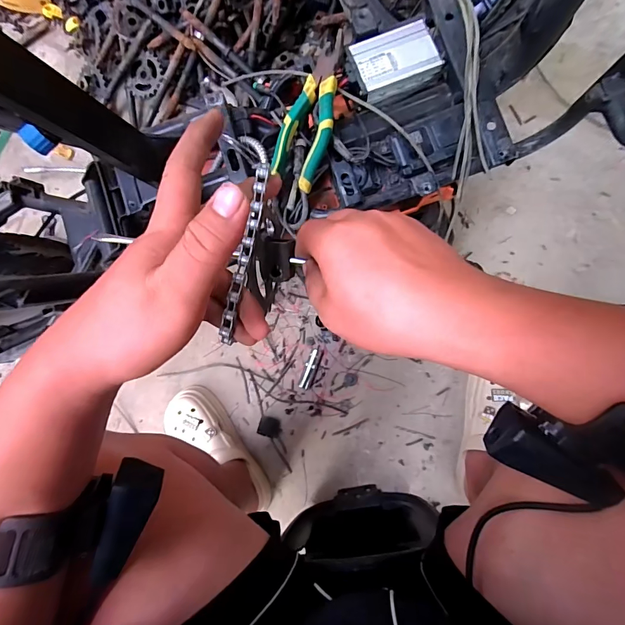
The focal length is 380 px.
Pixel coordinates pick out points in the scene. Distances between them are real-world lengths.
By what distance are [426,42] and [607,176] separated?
0.490m

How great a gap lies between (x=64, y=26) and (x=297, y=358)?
968 millimetres

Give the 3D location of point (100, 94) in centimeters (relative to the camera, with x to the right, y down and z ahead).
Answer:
(-47.2, -48.6, 84.1)

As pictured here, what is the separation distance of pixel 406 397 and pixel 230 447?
1.143ft

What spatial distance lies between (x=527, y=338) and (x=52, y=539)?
10.35 inches

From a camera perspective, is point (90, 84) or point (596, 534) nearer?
point (596, 534)

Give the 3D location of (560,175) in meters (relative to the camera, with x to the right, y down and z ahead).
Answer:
(0.475, -0.263, 0.725)

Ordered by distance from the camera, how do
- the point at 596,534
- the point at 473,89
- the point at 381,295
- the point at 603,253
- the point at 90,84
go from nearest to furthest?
the point at 381,295, the point at 596,534, the point at 473,89, the point at 603,253, the point at 90,84

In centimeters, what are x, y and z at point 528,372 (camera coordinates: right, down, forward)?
(10.1, 2.8, 17.7)

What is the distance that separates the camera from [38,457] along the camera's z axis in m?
0.191

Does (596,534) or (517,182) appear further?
(517,182)

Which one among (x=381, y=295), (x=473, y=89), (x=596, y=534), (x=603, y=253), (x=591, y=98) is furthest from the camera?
(x=603, y=253)

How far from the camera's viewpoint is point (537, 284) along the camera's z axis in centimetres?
71.6

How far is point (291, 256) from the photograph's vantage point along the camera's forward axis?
292mm

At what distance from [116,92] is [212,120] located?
806 mm

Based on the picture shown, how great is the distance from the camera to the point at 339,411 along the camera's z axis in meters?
0.751

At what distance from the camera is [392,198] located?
461mm

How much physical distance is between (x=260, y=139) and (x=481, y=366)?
425 millimetres

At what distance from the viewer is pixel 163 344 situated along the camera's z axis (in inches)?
7.19

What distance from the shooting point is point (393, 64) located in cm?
45.9

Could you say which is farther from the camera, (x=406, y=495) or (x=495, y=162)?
(x=406, y=495)

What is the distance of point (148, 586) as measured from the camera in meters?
0.277

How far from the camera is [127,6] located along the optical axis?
2.601 ft
